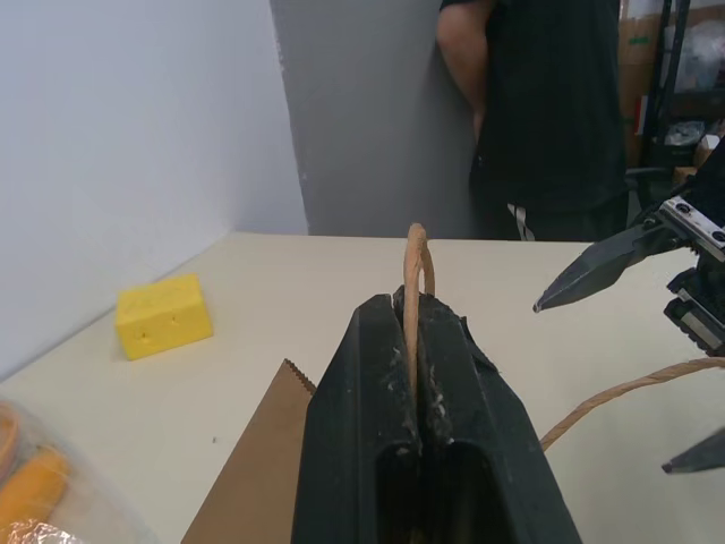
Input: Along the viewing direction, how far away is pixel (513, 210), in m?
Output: 0.961 m.
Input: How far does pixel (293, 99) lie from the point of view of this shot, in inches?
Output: 39.8 in.
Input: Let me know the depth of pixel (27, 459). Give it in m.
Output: 0.357 m.
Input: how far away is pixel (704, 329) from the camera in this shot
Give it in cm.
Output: 18.3 cm.
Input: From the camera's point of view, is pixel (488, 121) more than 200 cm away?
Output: No.
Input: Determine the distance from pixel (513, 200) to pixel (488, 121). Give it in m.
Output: 0.171 m.
